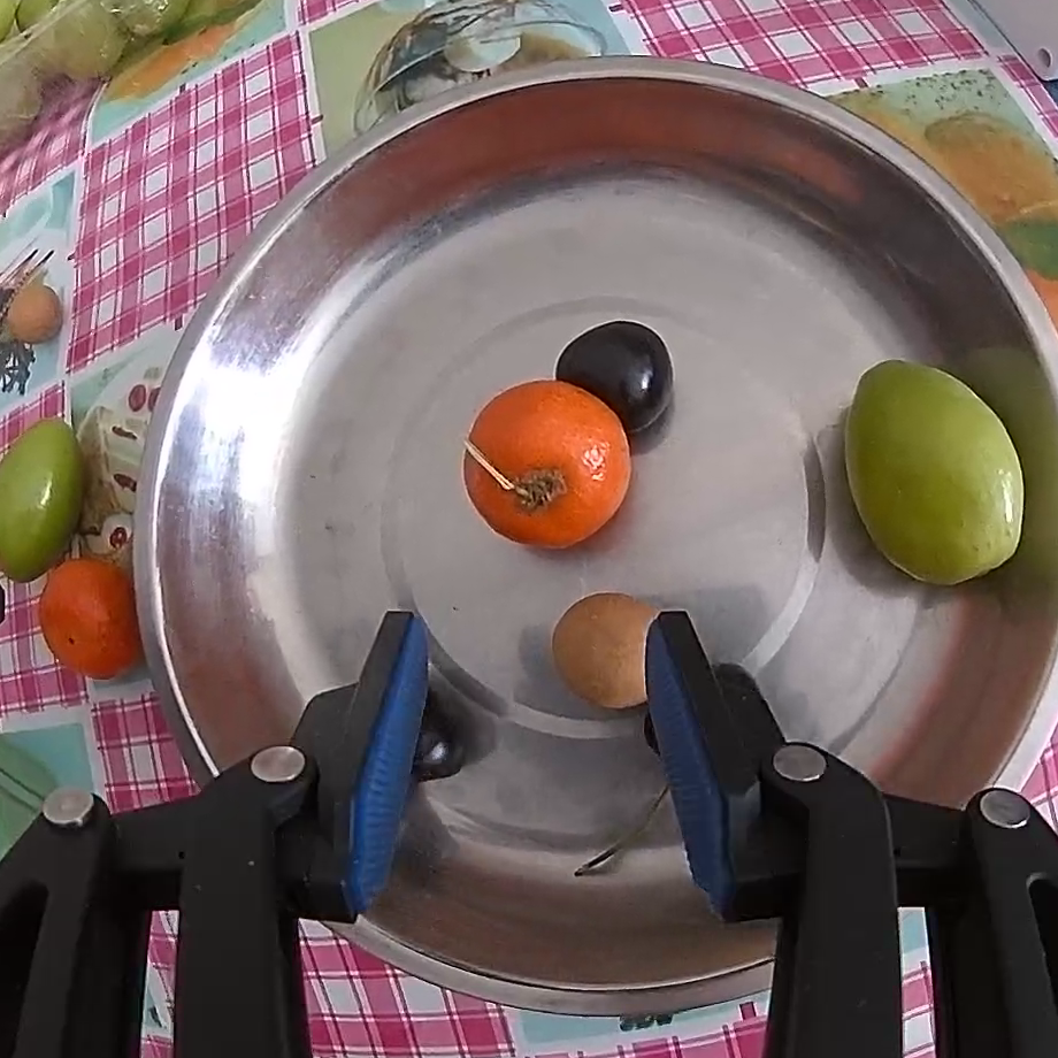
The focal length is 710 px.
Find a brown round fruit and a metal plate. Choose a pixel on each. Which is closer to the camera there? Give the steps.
Brown round fruit: at (600, 638), depth ≈ 14.7 cm
Metal plate: at (721, 208), depth ≈ 18.4 cm
Comparison: 14.7 < 18.4
Closer to the camera: brown round fruit
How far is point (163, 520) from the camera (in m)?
0.169
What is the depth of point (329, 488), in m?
0.194
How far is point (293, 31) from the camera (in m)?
0.255
